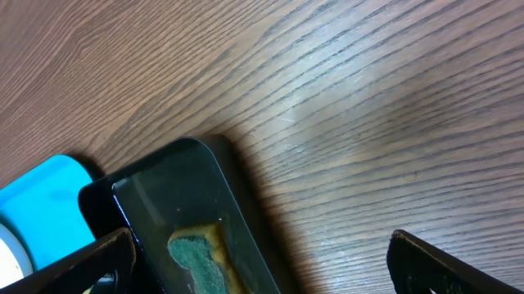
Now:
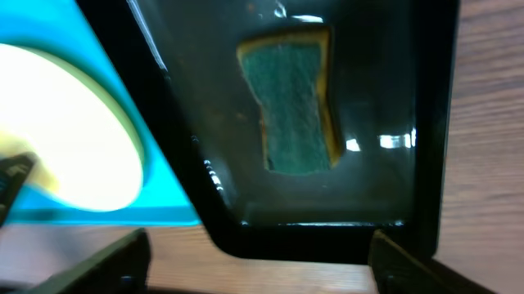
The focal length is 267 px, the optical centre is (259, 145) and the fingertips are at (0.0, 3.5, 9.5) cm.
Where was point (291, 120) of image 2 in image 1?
[201, 282]
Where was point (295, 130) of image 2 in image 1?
[206, 288]
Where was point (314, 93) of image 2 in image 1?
[213, 262]
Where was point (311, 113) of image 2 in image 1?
[215, 275]
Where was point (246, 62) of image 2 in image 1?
[170, 247]
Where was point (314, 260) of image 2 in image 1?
out of view
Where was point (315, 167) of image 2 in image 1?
out of view
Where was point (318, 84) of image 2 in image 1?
[214, 256]
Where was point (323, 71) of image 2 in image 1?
[217, 247]
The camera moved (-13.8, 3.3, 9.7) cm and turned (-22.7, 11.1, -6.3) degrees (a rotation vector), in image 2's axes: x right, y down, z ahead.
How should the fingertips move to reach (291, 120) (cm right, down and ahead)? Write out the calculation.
Match in image 1: (201, 282)
Lens distortion: small
Corrected for the turn = (201, 282) rotated by (22.7, -11.1, 6.3) degrees = (144, 161)
Parallax in x = 144 - 291 = -147 px
Pixels from centre = 144 - 259 = -115 px
Depth = (focal length × move right - pixels from centre × move ahead) / parallax = (267 × (-13.8) - (-115) × 9.7) / (-147) = (-3684.6 - (-1115.5)) / (-147) = -2569.1 / (-147) = 17.5 cm
Right of the camera = (x - centre x) × depth / focal length = (291 - 259) × 17.5 / 267 = 2.1 cm
Down from the camera = (y - centre y) × depth / focal length = (120 - 145) × 17.5 / 267 = -1.6 cm
Offset = (right, down, depth) - fingertips = (2.1, -1.6, 17.5) - (0.0, 3.5, 9.5) = (2.1, -5.1, 8.0) cm
Between the fingers? no
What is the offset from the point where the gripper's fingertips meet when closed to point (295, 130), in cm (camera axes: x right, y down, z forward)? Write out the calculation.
Match in image 1: (206, 288)
Lens distortion: small
Corrected for the turn = (206, 288) rotated by (22.7, -11.1, 6.3) degrees = (149, 166)
Parallax in x = 149 - 295 = -146 px
Pixels from centre = 149 - 259 = -110 px
Depth = (focal length × move right - pixels from centre × move ahead) / parallax = (267 × (-13.8) - (-110) × 9.7) / (-146) = (-3684.6 - (-1067)) / (-146) = -2617.6 / (-146) = 17.9 cm
Right of the camera = (x - centre x) × depth / focal length = (295 - 259) × 17.9 / 267 = 2.4 cm
Down from the camera = (y - centre y) × depth / focal length = (130 - 145) × 17.9 / 267 = -1.0 cm
Offset = (right, down, depth) - fingertips = (2.4, -1.0, 17.9) - (0.0, 3.5, 9.5) = (2.4, -4.5, 8.4) cm
Between the fingers? no
